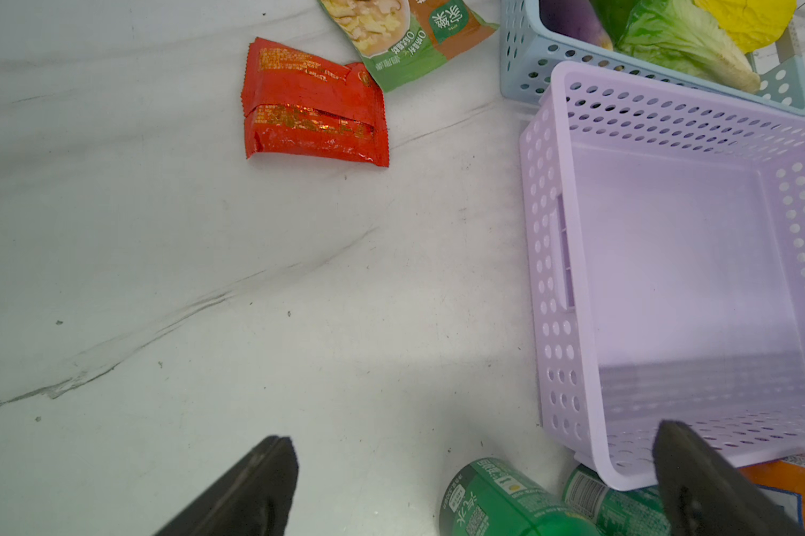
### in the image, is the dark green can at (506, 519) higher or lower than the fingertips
lower

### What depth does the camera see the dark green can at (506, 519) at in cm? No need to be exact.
18 cm

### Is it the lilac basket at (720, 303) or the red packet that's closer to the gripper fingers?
the red packet

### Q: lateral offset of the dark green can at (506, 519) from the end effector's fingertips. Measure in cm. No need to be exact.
right: 3 cm

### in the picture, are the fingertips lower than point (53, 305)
yes

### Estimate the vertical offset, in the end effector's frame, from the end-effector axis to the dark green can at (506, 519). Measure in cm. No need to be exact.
down: 11 cm

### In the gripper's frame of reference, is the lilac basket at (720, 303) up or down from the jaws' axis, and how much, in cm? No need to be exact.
down: 12 cm

